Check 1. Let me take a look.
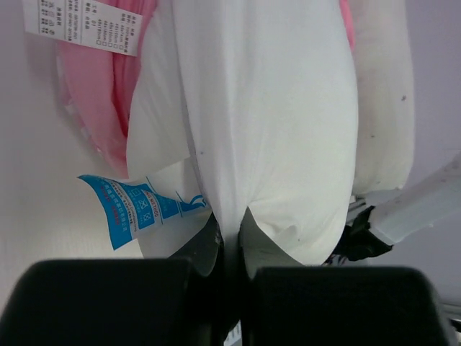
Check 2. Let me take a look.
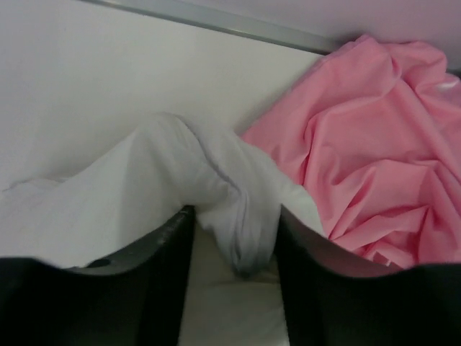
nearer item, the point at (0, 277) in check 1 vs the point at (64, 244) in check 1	the point at (0, 277) in check 1
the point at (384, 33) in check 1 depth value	58.6 cm
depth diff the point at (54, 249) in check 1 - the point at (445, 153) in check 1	-42.6 cm
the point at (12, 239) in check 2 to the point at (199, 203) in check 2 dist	21.3 cm
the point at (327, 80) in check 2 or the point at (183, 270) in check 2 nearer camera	the point at (183, 270) in check 2
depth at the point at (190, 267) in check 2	13.2 cm
